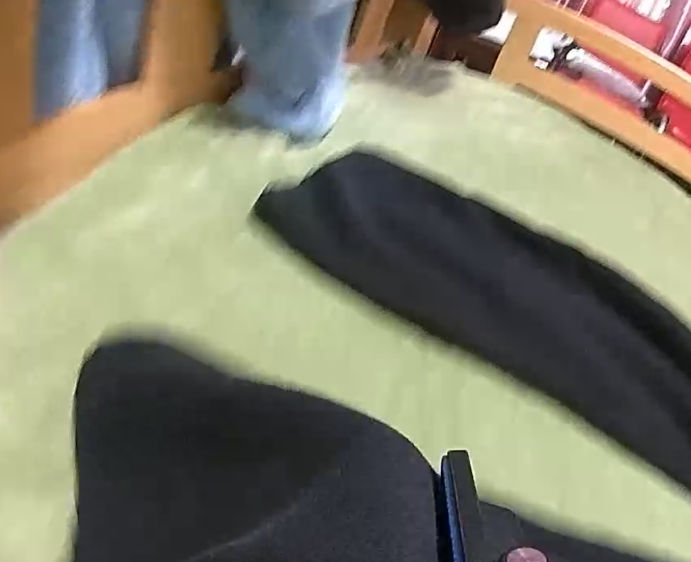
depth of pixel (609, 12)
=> Approximately 175.3 centimetres.
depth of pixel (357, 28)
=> Approximately 84.2 centimetres.
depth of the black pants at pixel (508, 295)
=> Approximately 39.1 centimetres.
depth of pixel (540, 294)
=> Approximately 40.0 centimetres.
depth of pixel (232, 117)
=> Approximately 56.0 centimetres.
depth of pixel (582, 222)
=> Approximately 62.3 centimetres.
